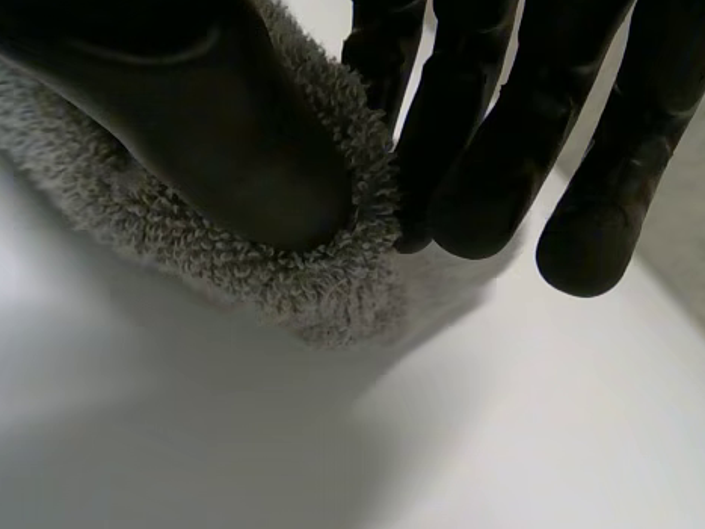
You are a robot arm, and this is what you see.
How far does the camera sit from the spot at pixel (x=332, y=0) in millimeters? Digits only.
562

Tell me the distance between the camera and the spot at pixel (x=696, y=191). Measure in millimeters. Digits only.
593

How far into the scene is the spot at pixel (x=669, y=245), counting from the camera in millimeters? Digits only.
611

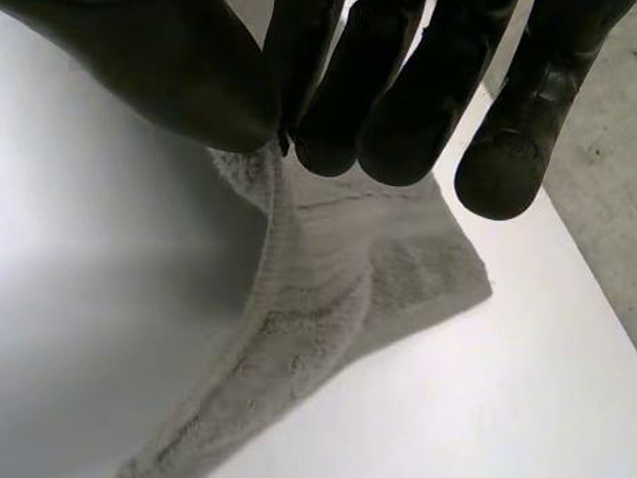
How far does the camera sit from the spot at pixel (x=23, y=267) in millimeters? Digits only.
239

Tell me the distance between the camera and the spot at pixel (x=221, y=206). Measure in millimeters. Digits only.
315

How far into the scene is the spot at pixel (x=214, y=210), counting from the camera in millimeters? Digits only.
311

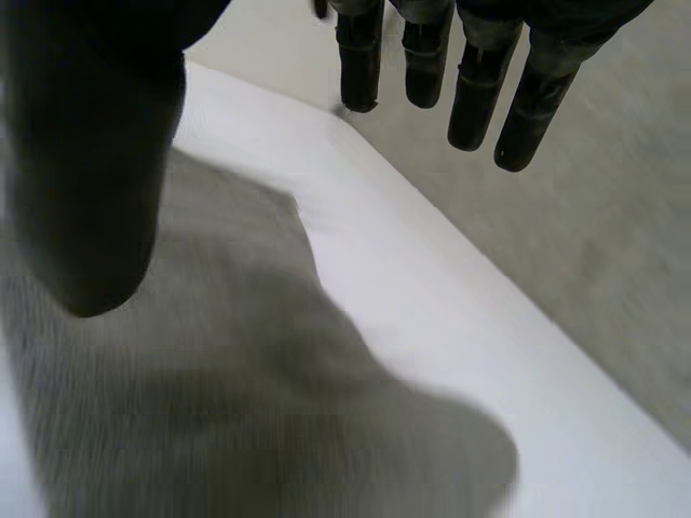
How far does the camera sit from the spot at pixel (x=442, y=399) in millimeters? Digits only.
339

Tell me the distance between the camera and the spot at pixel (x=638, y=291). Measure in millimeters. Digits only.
559

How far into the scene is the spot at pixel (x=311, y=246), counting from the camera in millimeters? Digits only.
430

